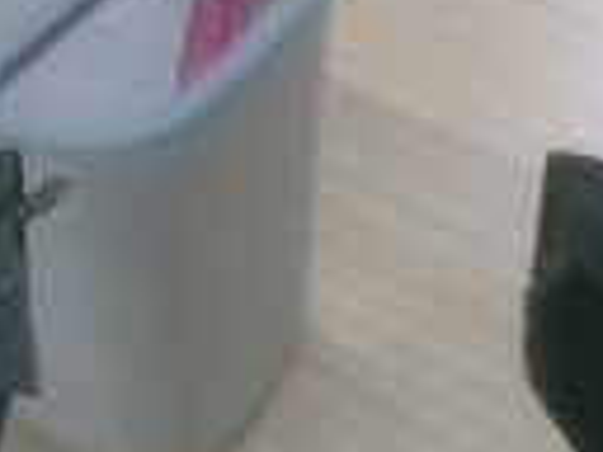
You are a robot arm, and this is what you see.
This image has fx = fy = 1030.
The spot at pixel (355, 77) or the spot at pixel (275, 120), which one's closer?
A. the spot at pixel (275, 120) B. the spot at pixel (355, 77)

A.

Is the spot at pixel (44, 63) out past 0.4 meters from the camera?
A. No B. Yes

A.

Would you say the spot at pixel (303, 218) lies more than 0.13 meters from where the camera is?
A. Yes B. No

A.

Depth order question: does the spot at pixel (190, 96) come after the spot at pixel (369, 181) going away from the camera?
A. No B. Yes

A.

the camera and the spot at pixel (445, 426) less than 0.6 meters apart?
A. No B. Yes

B.

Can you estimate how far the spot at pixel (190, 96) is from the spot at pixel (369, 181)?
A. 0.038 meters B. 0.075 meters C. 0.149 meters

C.

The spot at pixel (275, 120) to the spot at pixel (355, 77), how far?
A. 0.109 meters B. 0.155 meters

B.

